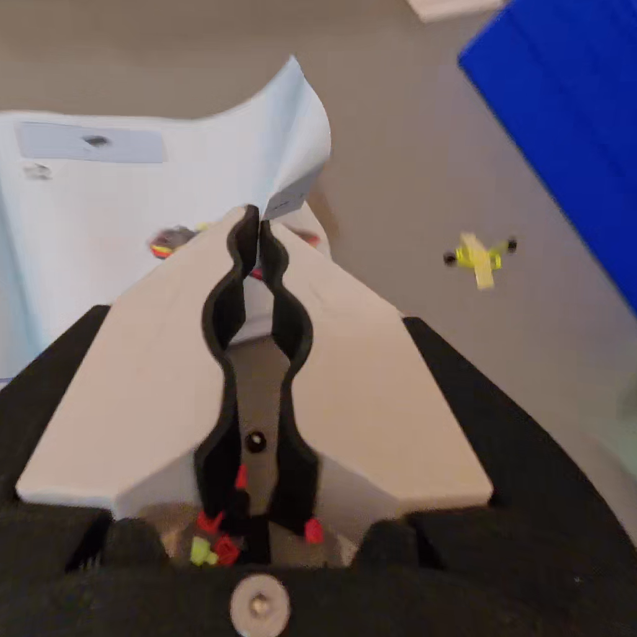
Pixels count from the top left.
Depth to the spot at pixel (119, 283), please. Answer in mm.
174
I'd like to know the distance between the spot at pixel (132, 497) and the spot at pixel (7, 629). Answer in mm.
18
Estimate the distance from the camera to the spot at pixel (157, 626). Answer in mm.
51
